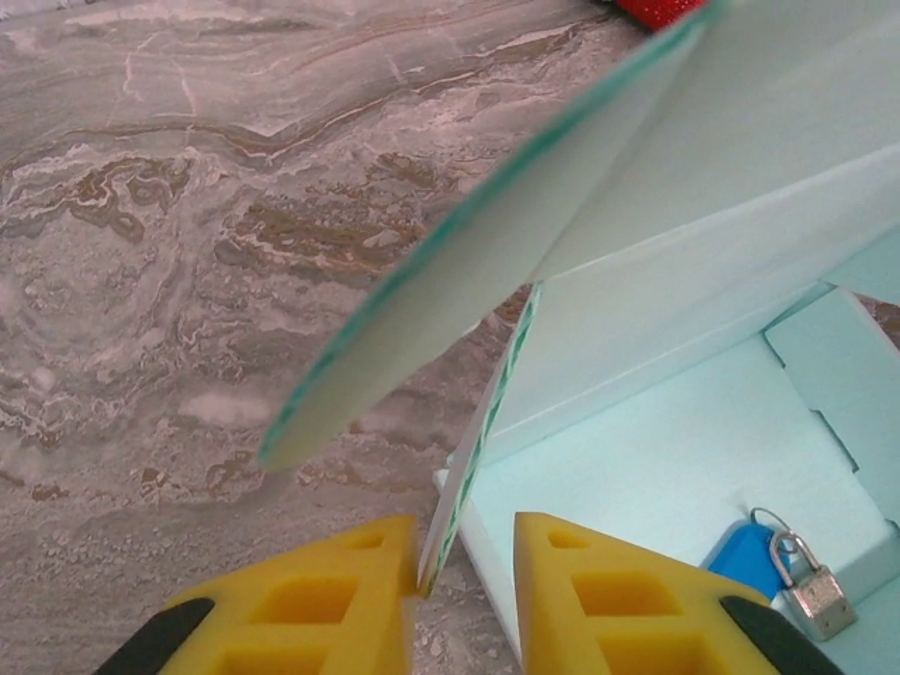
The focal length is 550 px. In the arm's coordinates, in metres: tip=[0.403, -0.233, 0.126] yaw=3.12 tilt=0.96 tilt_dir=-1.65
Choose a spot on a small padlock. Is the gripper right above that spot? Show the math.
Small padlock: at (817, 601)
Spot straight below the gripper: (440, 596)
Offset right in the image ≈ 0.133 m
Offset up in the image ≈ 0.000 m
Image right, in the arm's axes = (cos(yaw), sin(yaw)) = (cos(3.12), sin(3.12)) = (-1.000, 0.022)
Image up, in the arm's axes = (-sin(yaw), cos(yaw)) = (-0.022, -1.000)
Move = offset right * image right + offset up * image up = 0.133 * (-1.000, 0.022) + 0.000 * (-0.022, -1.000) = (-0.133, 0.003) m
Target = tip + move = (0.403, -0.233) + (-0.133, 0.003) = (0.270, -0.230) m
Distance to move = sqrt((-0.133)^2 + 0.003^2) = 0.133 m
Lined up (within 0.02 m)? 0.133 >= 0.02, so no
